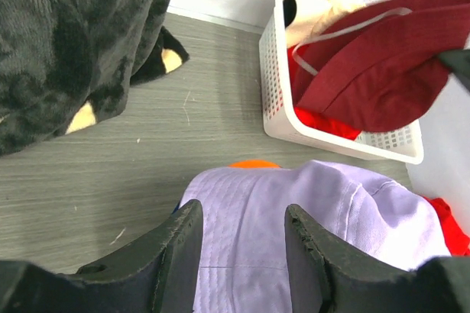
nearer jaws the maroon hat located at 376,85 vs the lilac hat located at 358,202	lilac hat
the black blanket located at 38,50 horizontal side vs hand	left
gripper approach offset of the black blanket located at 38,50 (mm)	109
